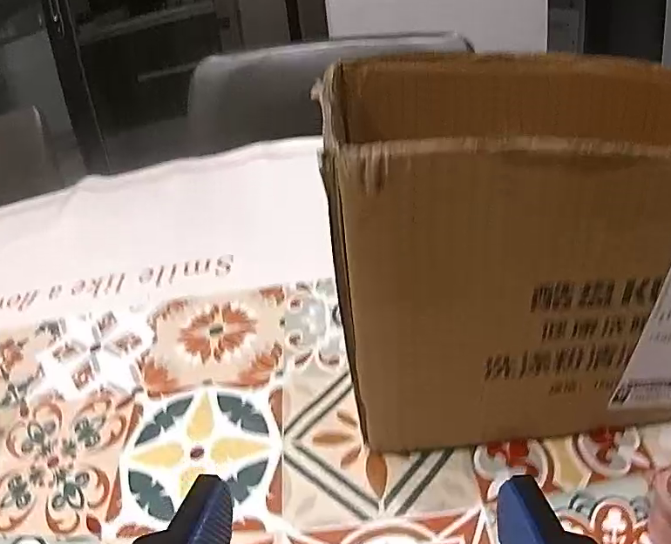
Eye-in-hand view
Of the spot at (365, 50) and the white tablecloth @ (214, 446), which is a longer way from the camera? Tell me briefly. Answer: Probably the spot at (365, 50).
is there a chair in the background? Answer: yes, a grey one
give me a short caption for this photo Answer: open cardboard box on a patterned tablecloth
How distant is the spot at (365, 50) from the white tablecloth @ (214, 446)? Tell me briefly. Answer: Roughly 52.6 cm.
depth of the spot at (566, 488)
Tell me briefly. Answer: Estimated at 21.2 cm.
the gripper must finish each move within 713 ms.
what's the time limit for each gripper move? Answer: each move has to finish within 713 ms.
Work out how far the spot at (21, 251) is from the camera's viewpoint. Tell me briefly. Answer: Somewhere near 49.3 cm.
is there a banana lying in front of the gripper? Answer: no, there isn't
